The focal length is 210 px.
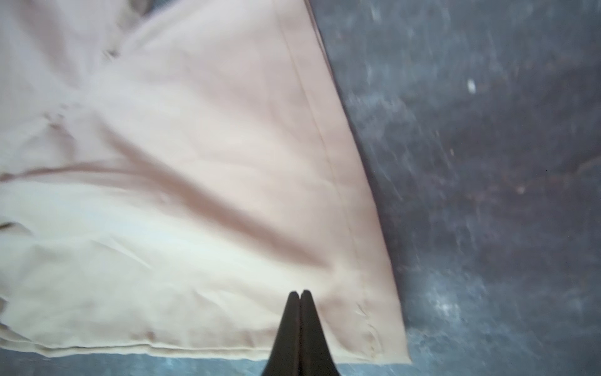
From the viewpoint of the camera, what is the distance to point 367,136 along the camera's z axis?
0.153 metres

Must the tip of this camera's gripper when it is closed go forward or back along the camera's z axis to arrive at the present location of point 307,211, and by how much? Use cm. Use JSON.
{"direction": "forward", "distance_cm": 6.8}

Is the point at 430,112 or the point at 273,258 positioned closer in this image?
the point at 430,112

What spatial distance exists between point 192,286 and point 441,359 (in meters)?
0.197

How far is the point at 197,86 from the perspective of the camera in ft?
0.639

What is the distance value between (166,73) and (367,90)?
19.1cm

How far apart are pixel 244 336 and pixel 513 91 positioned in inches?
9.87

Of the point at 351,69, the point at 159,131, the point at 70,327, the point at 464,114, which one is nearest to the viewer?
the point at 464,114

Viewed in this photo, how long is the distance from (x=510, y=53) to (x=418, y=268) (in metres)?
0.138

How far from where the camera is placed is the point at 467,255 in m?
0.134

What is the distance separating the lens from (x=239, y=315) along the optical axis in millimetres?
177

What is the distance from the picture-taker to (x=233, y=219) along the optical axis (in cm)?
17.9

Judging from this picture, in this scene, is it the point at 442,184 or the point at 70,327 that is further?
the point at 70,327

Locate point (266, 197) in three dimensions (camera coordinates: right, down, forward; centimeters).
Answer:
(-2.4, 1.1, 17.1)

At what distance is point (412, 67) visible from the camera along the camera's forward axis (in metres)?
0.146

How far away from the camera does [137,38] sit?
0.220 metres

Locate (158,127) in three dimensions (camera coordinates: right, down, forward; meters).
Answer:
(-0.136, -0.051, 0.206)

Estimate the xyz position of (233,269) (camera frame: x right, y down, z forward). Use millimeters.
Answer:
(-53, 68, 178)

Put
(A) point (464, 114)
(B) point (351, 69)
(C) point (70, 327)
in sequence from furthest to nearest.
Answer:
1. (C) point (70, 327)
2. (B) point (351, 69)
3. (A) point (464, 114)

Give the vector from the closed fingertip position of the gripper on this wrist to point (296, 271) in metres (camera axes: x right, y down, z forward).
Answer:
(0.001, 0.014, 0.069)

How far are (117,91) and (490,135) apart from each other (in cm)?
33.3

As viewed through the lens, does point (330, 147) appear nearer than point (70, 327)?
Yes

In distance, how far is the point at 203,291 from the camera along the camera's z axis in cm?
18.7

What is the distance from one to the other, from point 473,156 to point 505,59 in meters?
0.058

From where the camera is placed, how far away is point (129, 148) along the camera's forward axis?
216 mm

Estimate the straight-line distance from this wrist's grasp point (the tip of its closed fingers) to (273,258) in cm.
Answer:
7.6

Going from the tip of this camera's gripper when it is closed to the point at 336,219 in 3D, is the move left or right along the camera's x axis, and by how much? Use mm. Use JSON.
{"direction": "right", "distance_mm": 31}
